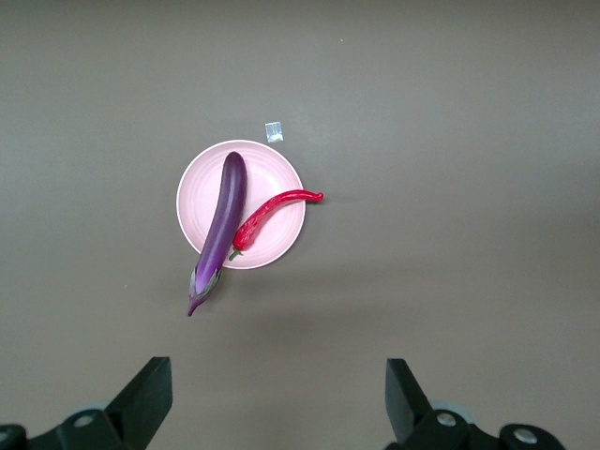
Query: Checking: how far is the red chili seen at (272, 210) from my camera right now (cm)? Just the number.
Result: 55.3
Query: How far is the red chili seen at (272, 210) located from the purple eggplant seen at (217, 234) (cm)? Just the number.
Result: 8.9
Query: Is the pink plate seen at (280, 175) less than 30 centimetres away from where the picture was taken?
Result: No
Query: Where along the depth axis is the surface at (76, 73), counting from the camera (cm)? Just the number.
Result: 55.6
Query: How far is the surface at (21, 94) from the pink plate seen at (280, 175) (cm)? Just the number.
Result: 42.3
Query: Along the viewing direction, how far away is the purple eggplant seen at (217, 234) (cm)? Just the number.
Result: 53.0
